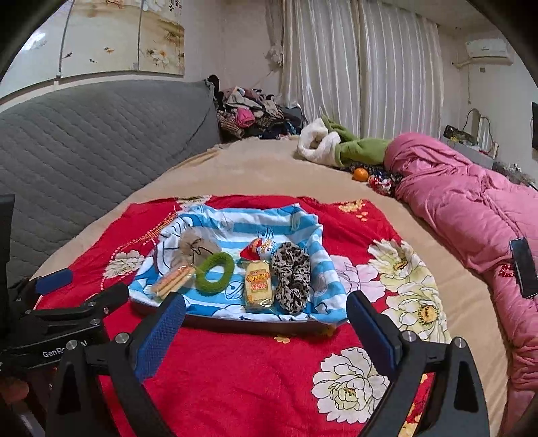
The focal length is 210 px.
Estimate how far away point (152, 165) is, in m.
0.910
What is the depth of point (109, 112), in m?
0.589
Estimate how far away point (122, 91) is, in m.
0.640
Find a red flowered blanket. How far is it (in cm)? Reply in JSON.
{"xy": [215, 384], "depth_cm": 19.8}
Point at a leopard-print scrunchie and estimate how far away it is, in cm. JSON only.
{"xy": [290, 263], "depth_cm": 33.3}
